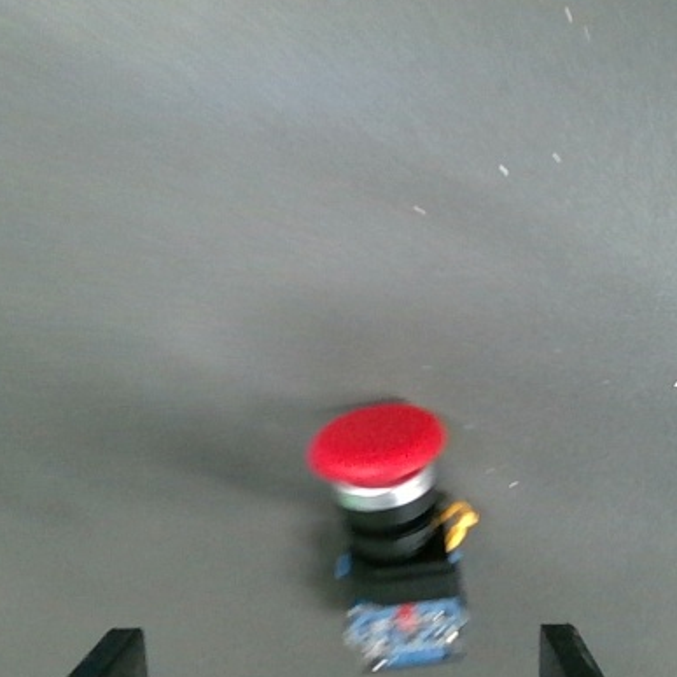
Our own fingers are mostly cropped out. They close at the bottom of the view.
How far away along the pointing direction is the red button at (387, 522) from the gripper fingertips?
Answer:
About 3.0 cm.
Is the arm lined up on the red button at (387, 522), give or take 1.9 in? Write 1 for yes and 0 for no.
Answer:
1
